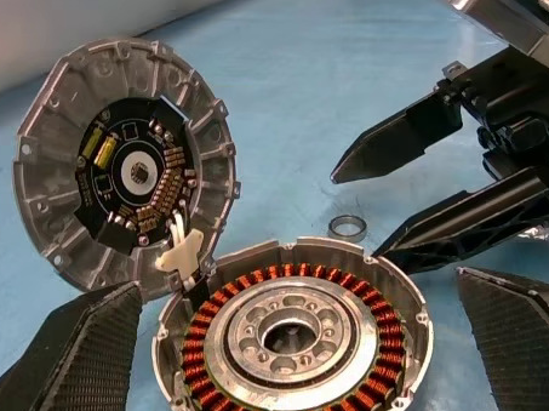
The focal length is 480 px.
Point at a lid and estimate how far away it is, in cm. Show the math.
Position in the image: (125, 161)
Edge pixels: (73, 284), (177, 56)
Apparent size = sqrt((177 - 73)^2 + (284 - 56)^2) = 251 px
Actual size ≈ 8.7 cm
Distance = focal length * actual size / apparent size = 480 * 8.7 / 251 = 16.6 cm
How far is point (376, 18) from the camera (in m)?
0.55
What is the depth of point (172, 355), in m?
0.17
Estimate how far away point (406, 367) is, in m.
0.15
